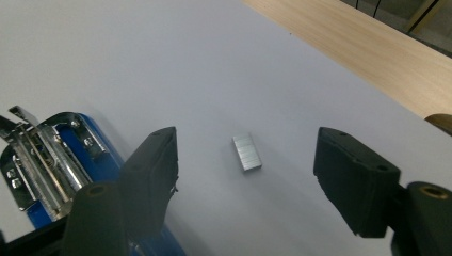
Width-wise, the staple strip comes in at 1.2 cm.
The z-distance from the camera to the staple strip is 14.9 cm.
